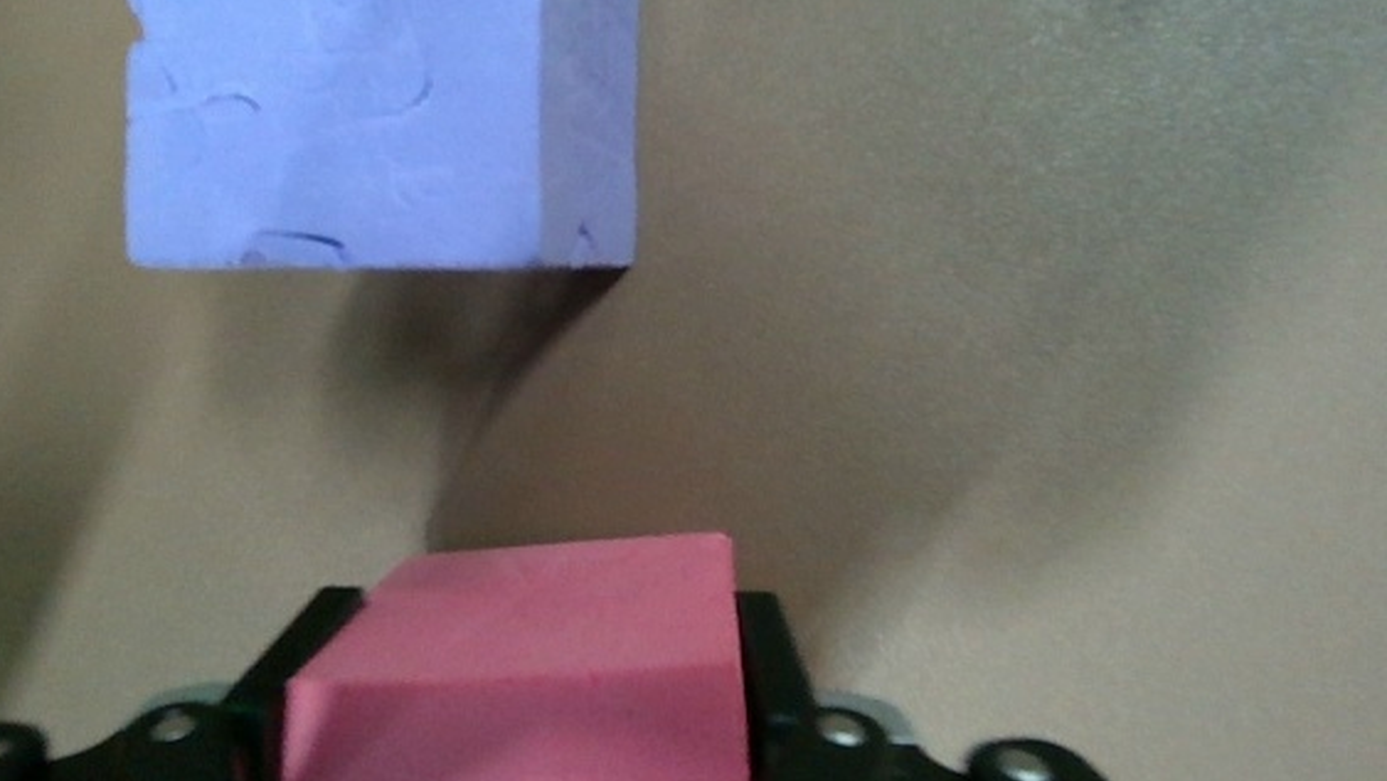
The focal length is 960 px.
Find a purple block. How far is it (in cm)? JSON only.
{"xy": [365, 25], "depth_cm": 12.0}
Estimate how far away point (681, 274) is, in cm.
17.0
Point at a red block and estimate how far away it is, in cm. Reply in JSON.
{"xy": [528, 713], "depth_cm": 11.4}
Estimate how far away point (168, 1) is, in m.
0.127
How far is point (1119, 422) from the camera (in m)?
0.155
